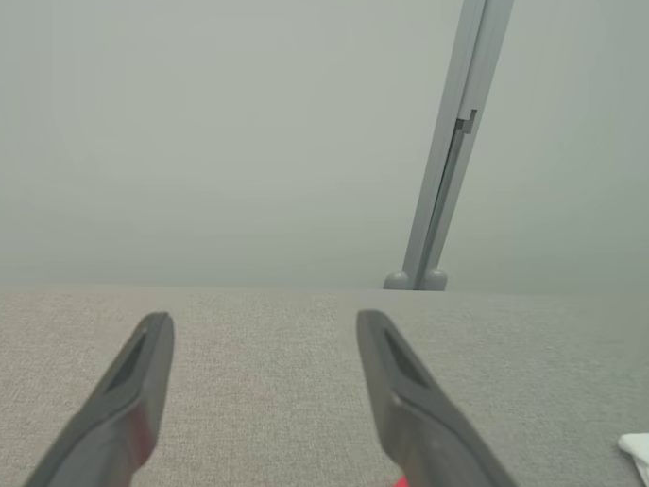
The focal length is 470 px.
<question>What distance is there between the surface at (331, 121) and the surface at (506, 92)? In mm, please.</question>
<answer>258 millimetres</answer>
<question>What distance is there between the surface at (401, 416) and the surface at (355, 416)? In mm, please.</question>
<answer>243 millimetres</answer>
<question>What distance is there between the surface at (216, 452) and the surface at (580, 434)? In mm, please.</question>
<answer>235 millimetres</answer>
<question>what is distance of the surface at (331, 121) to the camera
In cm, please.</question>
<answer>67.5 centimetres</answer>
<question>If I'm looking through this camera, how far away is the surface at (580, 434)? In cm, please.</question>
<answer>31.7 centimetres</answer>
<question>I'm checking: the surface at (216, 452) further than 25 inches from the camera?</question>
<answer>no</answer>
